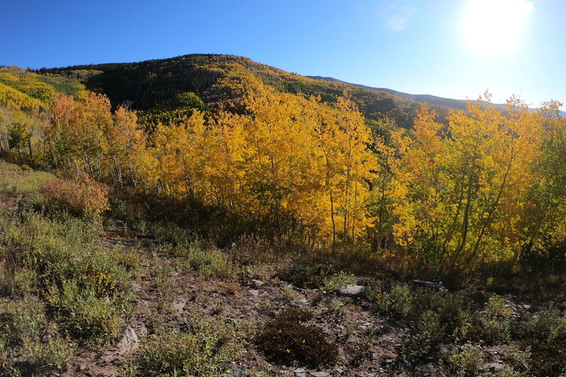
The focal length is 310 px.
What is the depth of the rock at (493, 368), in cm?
581.2
